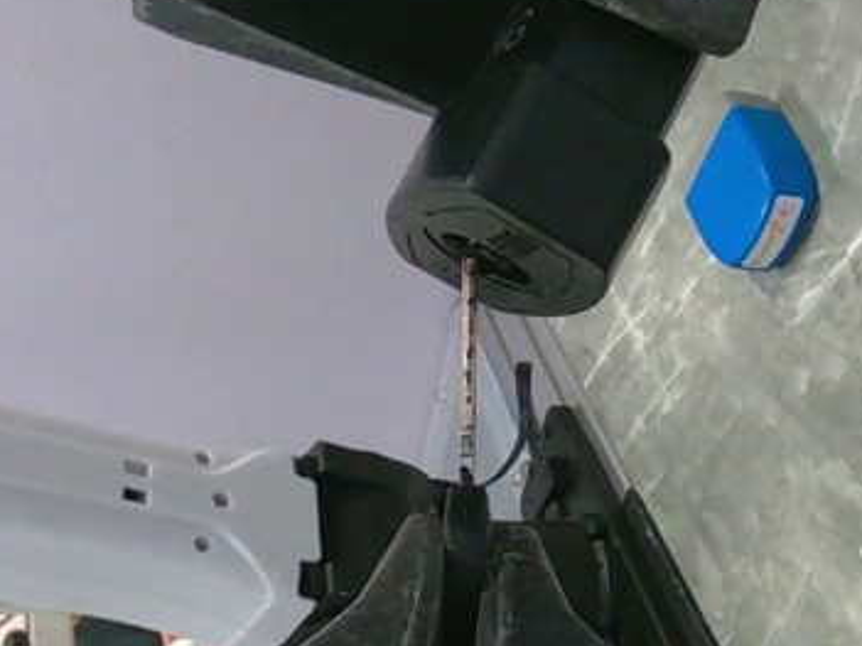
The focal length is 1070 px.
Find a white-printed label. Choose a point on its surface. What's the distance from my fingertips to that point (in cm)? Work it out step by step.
Where the fingertips would meet: at (483, 544), depth ≈ 14.9 cm
White-printed label: at (784, 217), depth ≈ 34.2 cm
Forward = object depth − fingertip depth = 34.2 − 14.9 = 19.3 cm
Right of the fingertips ≈ 8.9 cm
Down from the fingertips ≈ -8.0 cm
Total distance = √(forward² + right² + down²) = √(19.3² + 8.9² + (-8.0)²) = 22.7 cm
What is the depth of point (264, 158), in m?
0.620
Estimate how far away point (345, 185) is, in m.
0.642
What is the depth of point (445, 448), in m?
0.723
